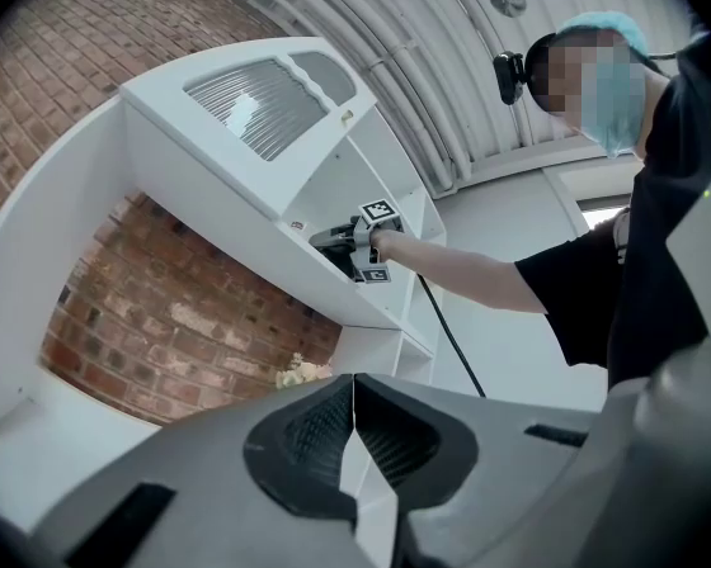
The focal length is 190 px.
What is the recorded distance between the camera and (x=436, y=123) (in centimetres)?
95.6

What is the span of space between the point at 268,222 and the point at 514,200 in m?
1.677

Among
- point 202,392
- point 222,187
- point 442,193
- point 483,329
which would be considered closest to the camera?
point 222,187

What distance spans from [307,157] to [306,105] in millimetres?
152

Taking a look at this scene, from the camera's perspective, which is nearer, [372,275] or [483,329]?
[372,275]

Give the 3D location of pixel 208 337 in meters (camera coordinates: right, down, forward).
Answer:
(-0.374, 0.140, 0.409)

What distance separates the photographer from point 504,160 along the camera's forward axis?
1175 millimetres

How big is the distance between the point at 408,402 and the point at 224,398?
0.571 meters

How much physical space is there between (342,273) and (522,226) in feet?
4.514

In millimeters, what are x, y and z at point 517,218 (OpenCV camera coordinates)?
(1127, -449, 1071)

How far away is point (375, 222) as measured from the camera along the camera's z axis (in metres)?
0.338

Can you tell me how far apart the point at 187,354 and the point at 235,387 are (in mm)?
160

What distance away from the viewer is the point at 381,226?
14.02 inches

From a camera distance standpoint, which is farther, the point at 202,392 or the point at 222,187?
the point at 202,392

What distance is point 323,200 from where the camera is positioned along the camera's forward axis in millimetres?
603

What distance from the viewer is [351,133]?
0.636m

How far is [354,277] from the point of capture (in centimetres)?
38.0

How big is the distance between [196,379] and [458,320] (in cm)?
119.3

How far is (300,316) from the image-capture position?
24.50 inches

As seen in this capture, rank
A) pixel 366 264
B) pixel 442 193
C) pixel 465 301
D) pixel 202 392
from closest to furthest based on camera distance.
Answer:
1. pixel 366 264
2. pixel 202 392
3. pixel 465 301
4. pixel 442 193

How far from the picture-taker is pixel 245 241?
12.98 inches

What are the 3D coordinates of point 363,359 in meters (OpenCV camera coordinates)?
(0.024, 0.219, 0.533)

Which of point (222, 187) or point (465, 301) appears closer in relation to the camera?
point (222, 187)
